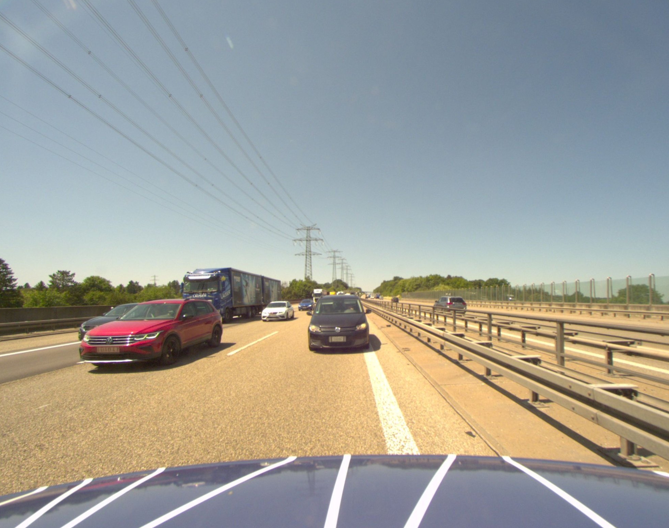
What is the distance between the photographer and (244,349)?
33.7 ft

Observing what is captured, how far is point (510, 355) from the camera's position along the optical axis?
7.40 m

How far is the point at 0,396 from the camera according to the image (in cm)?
585

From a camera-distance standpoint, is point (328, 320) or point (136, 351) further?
point (328, 320)

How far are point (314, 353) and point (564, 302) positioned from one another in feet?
118

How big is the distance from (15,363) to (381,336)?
459 inches

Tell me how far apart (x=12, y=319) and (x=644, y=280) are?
42147 millimetres

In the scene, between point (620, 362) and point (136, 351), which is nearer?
point (620, 362)

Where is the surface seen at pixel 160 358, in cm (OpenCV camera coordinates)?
(-407, 222, 722)

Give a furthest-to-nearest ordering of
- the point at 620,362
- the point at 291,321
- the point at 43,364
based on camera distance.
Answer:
1. the point at 291,321
2. the point at 43,364
3. the point at 620,362

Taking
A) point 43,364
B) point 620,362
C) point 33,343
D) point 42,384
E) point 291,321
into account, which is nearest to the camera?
point 620,362

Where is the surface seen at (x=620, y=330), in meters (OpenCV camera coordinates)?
(14.81, 3.43, 15.15)

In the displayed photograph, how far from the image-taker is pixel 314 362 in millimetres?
7745

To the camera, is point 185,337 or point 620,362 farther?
point 185,337

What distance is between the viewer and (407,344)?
955 cm

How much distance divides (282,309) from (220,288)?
171 inches

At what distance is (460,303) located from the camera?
22.0m

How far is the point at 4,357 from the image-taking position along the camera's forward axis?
410 inches

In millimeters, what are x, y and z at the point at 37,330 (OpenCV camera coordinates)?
(-15995, 3644, 17098)

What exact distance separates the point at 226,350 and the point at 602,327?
19981mm

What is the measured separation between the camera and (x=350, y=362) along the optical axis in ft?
24.8

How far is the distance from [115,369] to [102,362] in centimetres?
77

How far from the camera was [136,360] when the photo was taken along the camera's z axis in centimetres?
670
